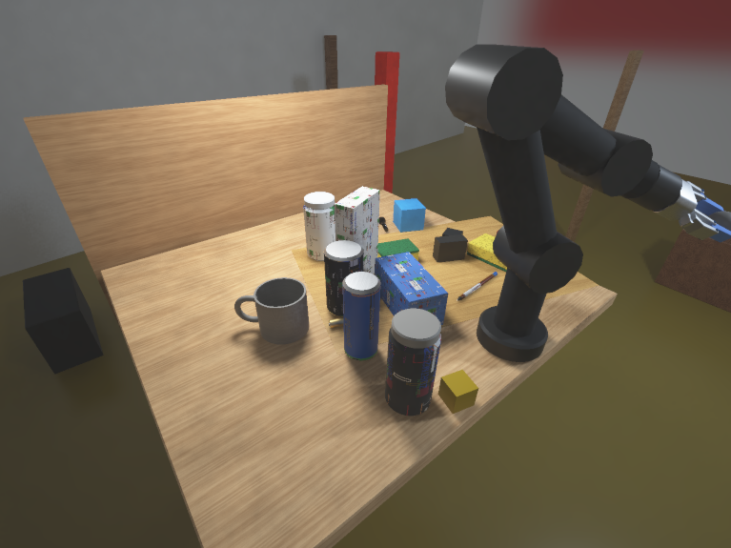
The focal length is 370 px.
greater camera distance (the can at <339, 267>, the jar at <412, 360>): The can
straight-line distance the can at <339, 267> to the box at <450, 248>: 31 centimeters
straight-line distance the spot at <688, 354> to the jar at <412, 360>: 196 centimeters
